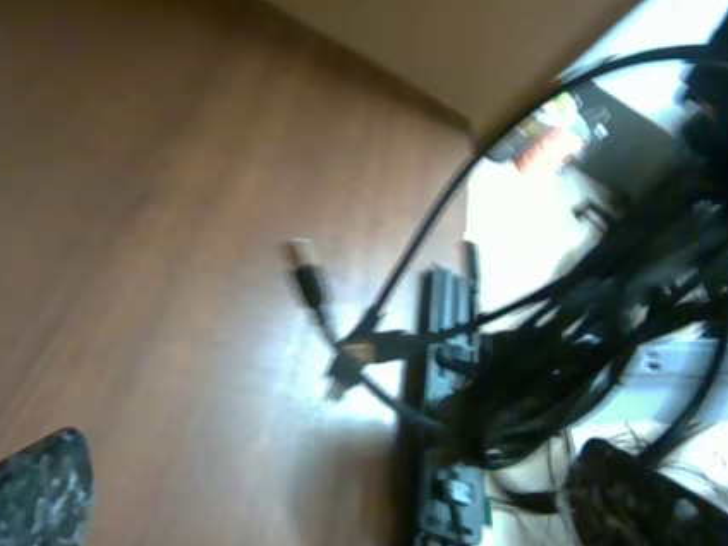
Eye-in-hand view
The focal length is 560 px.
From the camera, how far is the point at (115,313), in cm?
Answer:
46.3
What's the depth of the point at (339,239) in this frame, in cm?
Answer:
63.9
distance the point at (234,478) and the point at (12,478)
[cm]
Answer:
40.4
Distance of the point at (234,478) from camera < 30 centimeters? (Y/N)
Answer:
N.
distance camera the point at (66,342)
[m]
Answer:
0.432
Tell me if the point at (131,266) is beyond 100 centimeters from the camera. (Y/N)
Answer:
N.
